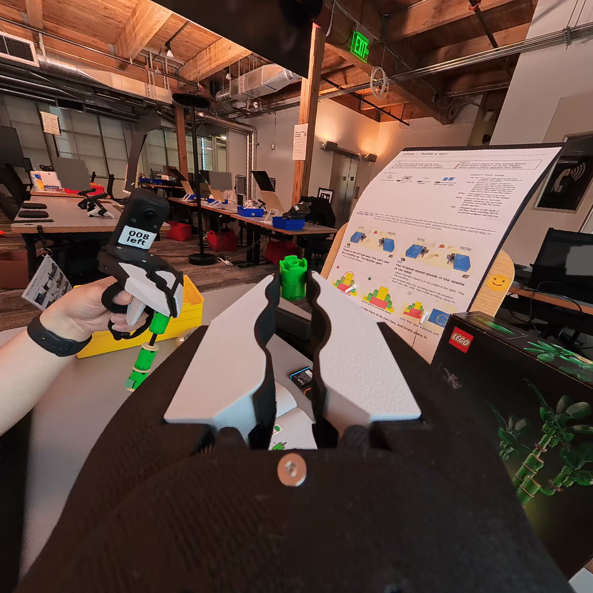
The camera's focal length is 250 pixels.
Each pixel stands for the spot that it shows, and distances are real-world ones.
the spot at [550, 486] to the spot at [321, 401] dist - 0.32 meters
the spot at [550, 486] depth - 0.24 meters
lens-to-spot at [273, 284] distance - 0.12 meters
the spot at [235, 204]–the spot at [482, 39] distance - 4.56 meters
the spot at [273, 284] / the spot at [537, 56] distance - 5.01 meters
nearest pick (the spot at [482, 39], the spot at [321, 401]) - The spot at [321, 401]
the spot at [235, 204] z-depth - 4.22 meters
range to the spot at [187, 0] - 2.14 meters
